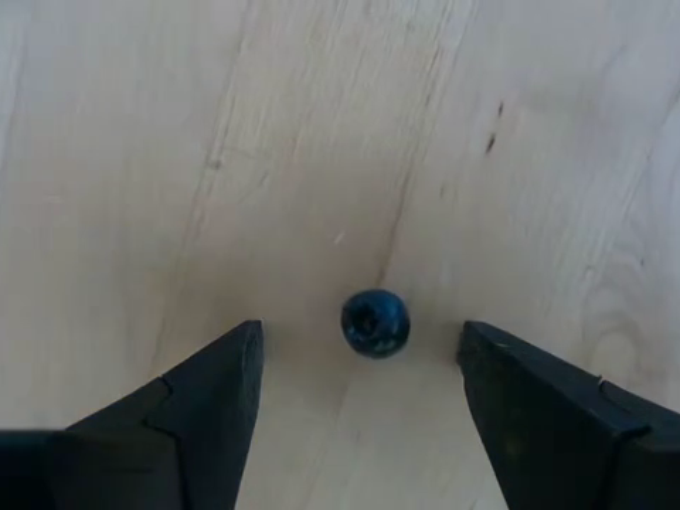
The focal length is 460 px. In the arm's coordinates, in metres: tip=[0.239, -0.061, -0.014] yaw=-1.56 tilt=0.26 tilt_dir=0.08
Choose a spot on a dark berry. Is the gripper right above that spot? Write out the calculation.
Dark berry: pixel (376, 325)
Going straight down, the gripper lands at: (349, 339)
Gap right in the image ≈ 0.005 m
Gap up in the image ≈ 0.005 m
Image right, in the arm's axes = (cos(yaw), sin(yaw)) = (cos(-1.56), sin(-1.56)) = (0.011, -1.000)
Image up, in the arm's axes = (-sin(yaw), cos(yaw)) = (1.000, 0.011)
Move = gap right × image right + gap up × image up = 0.005 × (0.011, -1.000) + 0.005 × (1.000, 0.011) = (0.005, -0.005) m
Target = tip + move = (0.239, -0.061) + (0.005, -0.005) = (0.244, -0.066) m
Distance to move = √(0.005² + (-0.005)²) = 0.007 m
Lined up (within 0.02 m)? 0.007 < 0.02, so yes
